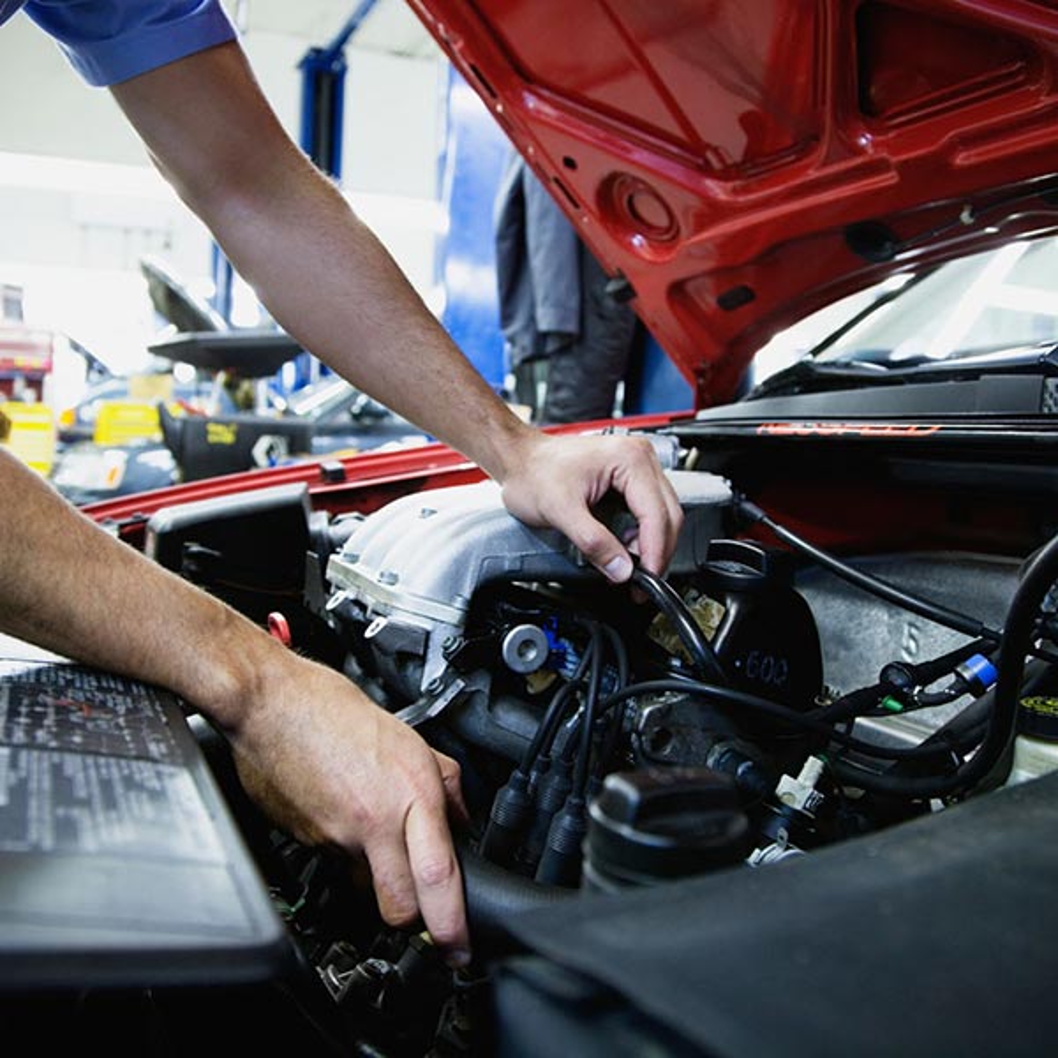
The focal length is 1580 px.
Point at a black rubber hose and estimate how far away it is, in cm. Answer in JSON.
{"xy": [870, 582], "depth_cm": 149.4}
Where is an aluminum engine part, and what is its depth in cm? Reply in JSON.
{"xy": [478, 552], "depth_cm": 145.4}
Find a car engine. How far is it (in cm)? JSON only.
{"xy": [625, 702], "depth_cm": 140.0}
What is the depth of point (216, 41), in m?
1.632
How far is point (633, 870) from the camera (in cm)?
94.3
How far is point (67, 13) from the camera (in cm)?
161.1
